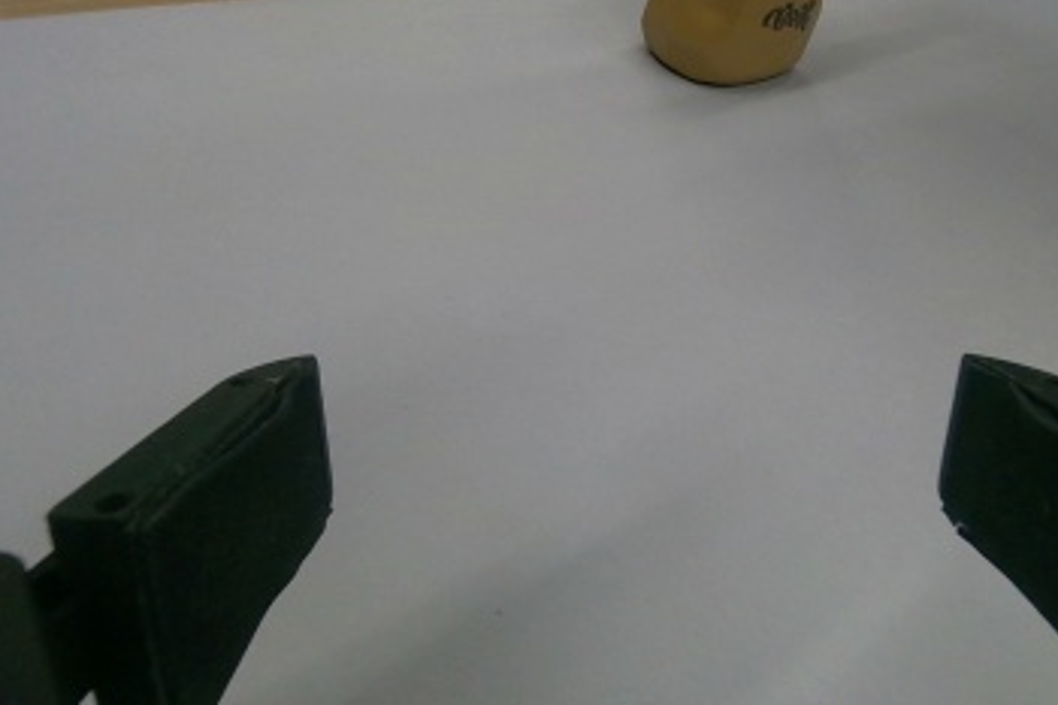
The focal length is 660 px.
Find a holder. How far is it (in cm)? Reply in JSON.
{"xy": [733, 28], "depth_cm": 29.2}
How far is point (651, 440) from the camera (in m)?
0.17
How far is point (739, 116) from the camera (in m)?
0.29
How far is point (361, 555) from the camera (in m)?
0.14
